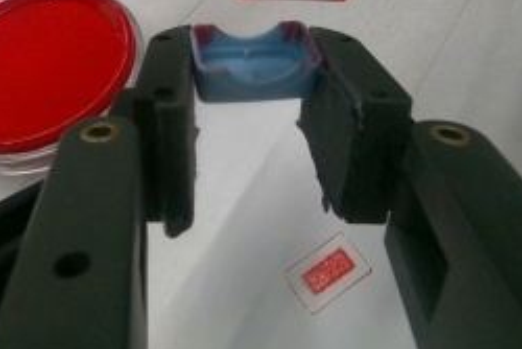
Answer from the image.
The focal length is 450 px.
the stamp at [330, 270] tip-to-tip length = 2.2 cm
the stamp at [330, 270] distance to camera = 12.8 cm
